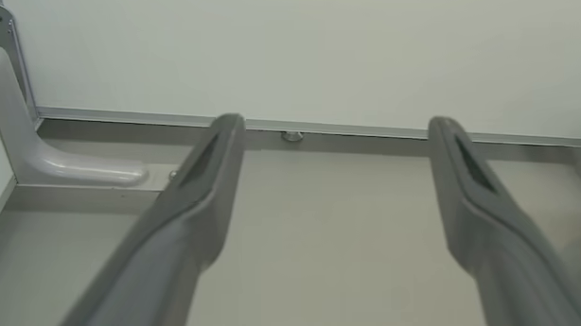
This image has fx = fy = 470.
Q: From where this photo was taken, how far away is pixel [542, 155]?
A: Approx. 88.2 cm.
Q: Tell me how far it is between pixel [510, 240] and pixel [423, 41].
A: Approx. 62.2 cm.
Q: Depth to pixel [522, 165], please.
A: Approx. 85.4 cm.
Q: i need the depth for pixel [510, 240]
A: Approx. 7.2 cm.
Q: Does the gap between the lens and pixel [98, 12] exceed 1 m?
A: No.
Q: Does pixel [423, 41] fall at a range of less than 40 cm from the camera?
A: No.
